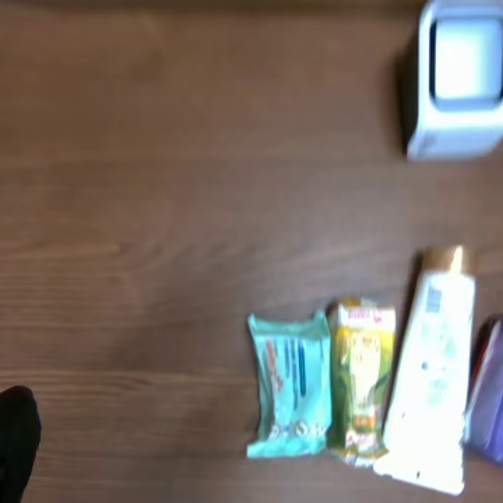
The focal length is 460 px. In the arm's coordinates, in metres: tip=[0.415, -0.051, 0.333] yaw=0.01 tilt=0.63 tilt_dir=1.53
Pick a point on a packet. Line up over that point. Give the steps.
Packet: at (289, 343)
Where the gripper would land: (252, 352)
Offset right in the picture ≈ 0.033 m
Offset up in the picture ≈ 0.010 m
Picture right, in the arm's axes = (cos(yaw), sin(yaw)) = (cos(0.01), sin(0.01)) = (1.000, 0.010)
Picture up, in the arm's axes = (-sin(yaw), cos(yaw)) = (-0.010, 1.000)
Move = offset right * picture right + offset up * picture up = 0.033 * (1.000, 0.010) + 0.010 * (-0.010, 1.000) = (0.033, 0.010) m
Goal = tip + move = (0.415, -0.051) + (0.033, 0.010) = (0.448, -0.041) m
Distance to move = sqrt(0.033^2 + 0.010^2) = 0.034 m
Lined up already (within 0.02 m)? 0.034 >= 0.02, so no
